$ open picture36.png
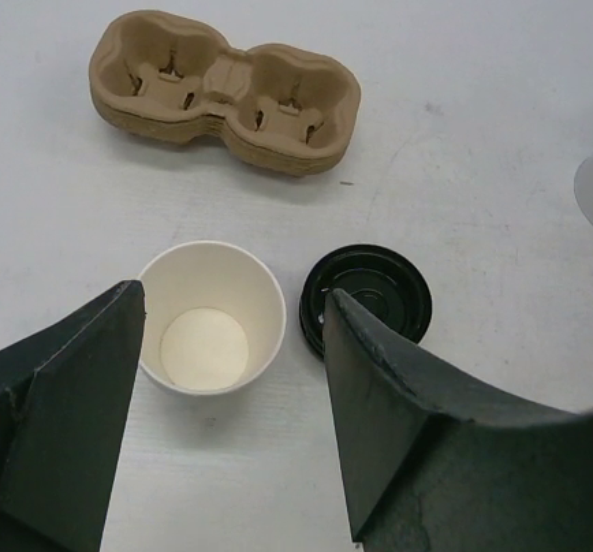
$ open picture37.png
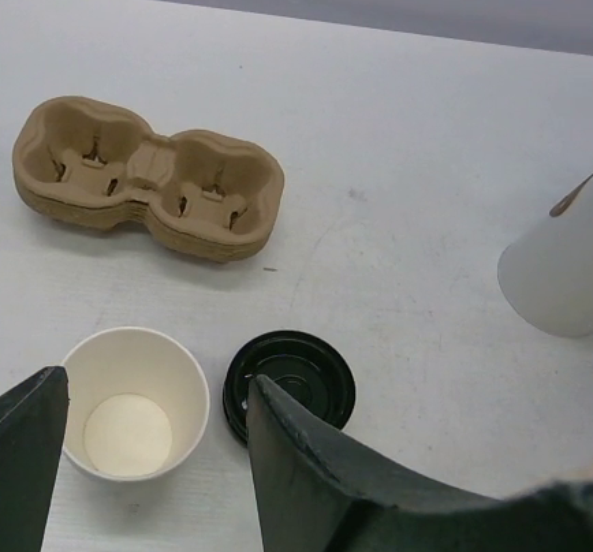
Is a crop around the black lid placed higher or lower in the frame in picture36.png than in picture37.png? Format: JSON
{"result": "higher"}

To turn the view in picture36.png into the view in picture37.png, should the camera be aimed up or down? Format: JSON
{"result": "up"}

